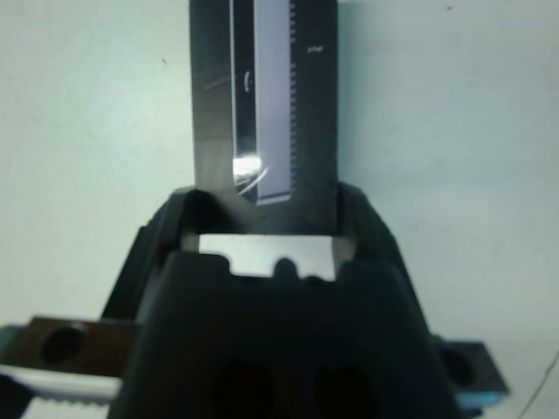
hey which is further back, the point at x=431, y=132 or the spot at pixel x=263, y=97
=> My answer is the point at x=431, y=132.
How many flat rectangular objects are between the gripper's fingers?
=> Just one
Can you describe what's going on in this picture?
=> A dark robot gripper has its fingers on either side of a flat, dark rectangular object with a pale stripe down it, above a plain whitish surface.
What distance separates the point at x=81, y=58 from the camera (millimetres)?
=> Close to 157 mm.
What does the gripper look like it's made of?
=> Mostly black plastic
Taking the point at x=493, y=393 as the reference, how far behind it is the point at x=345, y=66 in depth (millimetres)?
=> About 88 mm.
